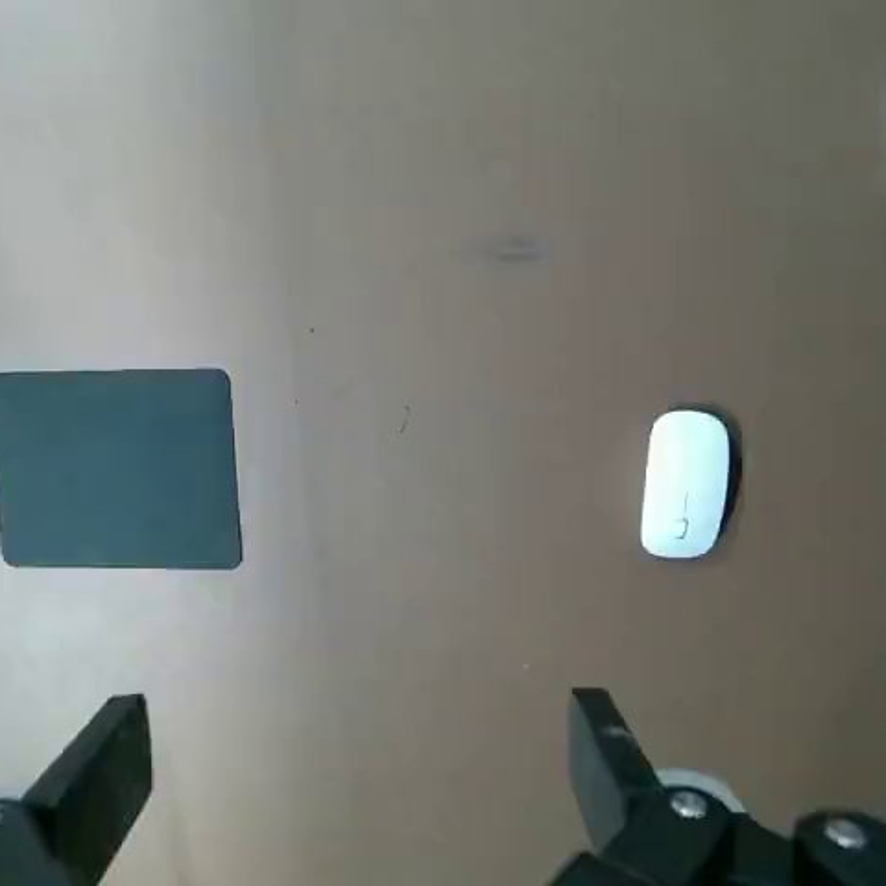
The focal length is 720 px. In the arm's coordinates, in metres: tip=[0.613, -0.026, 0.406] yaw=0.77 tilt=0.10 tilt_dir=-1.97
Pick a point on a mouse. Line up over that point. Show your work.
Mouse: at (683, 480)
Spot straight below the gripper: (443, 436)
Gap right in the image ≈ 0.176 m
Gap up in the image ≈ -0.030 m
Image right, in the arm's axes = (cos(yaw), sin(yaw)) = (cos(0.77), sin(0.77)) = (0.718, 0.696)
Image up, in the arm's axes = (-sin(yaw), cos(yaw)) = (-0.696, 0.718)
Move = gap right × image right + gap up × image up = 0.176 × (0.718, 0.696) + (-0.030) × (-0.696, 0.718) = (0.147, 0.101) m
Target = tip + move = (0.613, -0.026) + (0.147, 0.101) = (0.760, 0.075) m
Distance to move = √(0.147² + 0.101²) = 0.178 m
Lined up already (within 0.02 m)? 0.178 ≥ 0.02, so no
